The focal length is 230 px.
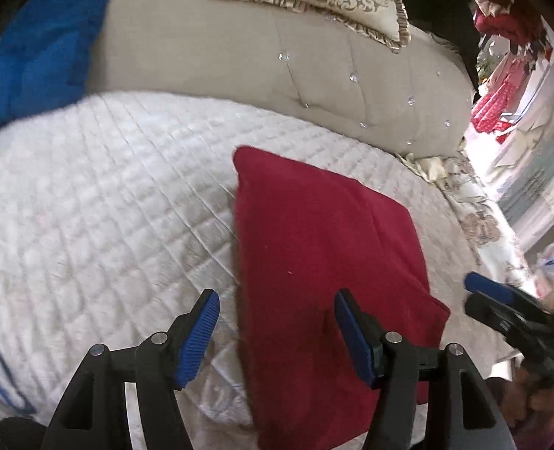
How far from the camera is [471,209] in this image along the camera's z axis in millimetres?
480

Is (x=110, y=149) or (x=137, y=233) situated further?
(x=110, y=149)

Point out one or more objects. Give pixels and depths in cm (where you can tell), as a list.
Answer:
- white quilted bedspread [103,207]: 19.8 cm
- beige tufted headboard [351,89]: 41.2 cm
- floral sheet [480,215]
- frilled patterned cushion [336,7]
- dark red garment [325,266]: 13.7 cm

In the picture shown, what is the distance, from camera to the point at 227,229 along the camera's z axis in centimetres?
23.3

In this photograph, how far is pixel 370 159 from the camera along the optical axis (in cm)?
44.8

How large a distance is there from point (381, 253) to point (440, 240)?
0.31 meters

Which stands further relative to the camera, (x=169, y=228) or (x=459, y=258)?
(x=459, y=258)

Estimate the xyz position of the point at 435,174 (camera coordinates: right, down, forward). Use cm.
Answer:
(46.1, -15.2, 53.5)

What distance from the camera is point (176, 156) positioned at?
27.5 centimetres

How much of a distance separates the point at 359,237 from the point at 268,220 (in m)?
0.07

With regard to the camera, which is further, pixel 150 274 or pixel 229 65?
pixel 229 65

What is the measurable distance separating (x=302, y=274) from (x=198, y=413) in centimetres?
13.2

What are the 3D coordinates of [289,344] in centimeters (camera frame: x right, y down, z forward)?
(0.6, 6.3, 10.8)

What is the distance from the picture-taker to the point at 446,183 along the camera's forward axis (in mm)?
567

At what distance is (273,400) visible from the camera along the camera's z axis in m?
0.09

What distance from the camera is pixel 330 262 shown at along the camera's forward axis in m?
0.14

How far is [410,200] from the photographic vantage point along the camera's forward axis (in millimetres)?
403

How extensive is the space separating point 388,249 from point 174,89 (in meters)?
0.51
